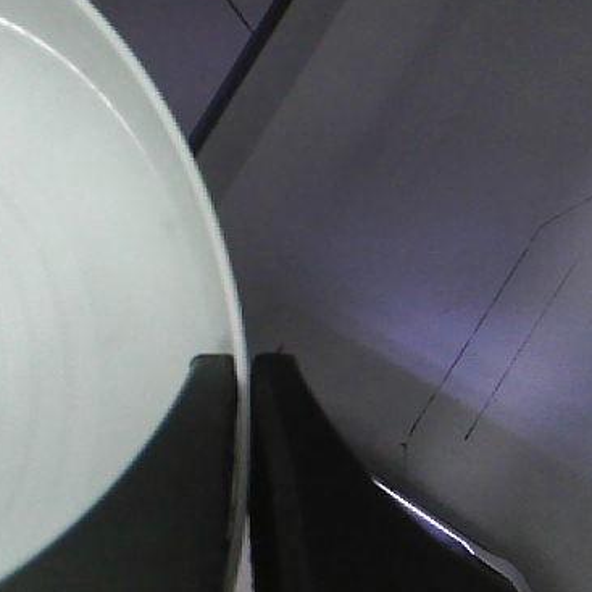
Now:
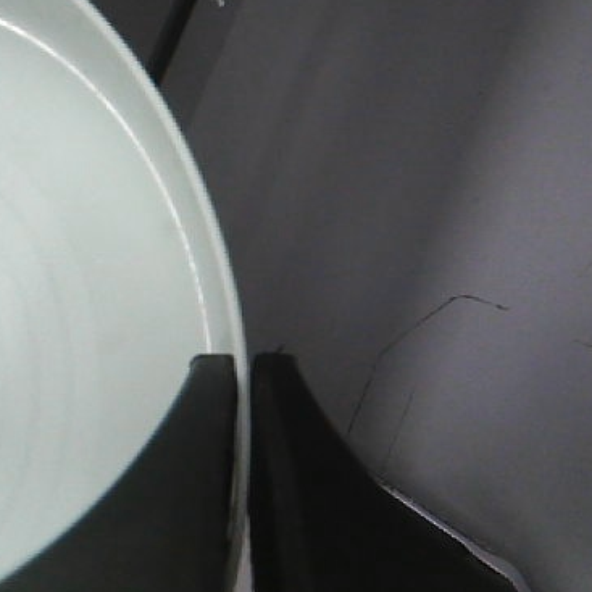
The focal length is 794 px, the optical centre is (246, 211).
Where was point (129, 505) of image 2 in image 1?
on the gripper
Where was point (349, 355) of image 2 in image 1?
[513, 227]
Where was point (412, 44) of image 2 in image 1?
out of view
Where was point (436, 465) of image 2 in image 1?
out of view
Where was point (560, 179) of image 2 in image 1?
out of view
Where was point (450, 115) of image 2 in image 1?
out of view
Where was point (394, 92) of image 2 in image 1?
out of view
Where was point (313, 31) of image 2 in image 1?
out of view
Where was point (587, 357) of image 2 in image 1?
out of view
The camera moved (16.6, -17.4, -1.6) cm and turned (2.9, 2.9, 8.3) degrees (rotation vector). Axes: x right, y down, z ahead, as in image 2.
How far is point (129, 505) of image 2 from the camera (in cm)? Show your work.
Match in image 1: it moves with the camera, so can't triangulate
Depth by eye ≈ 7.6 cm
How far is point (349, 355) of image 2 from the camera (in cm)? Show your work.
Match in image 1: (513, 227)
Lens distortion: small
Corrected for the turn = (513, 227) rotated by (-2.9, -2.9, -8.3) degrees = (472, 231)
Parallax in y = 231 - 355 = -124 px
Pixels from centre = 231 - 211 = 20 px
Depth = (focal length · move down - pixels from centre · move ahead) / parallax = (794 · (-17.4) - 20 · (-1.6)) / (-124) = (-13815.6 - (-32)) / (-124) = -13783.6 / (-124) = 111.2 cm
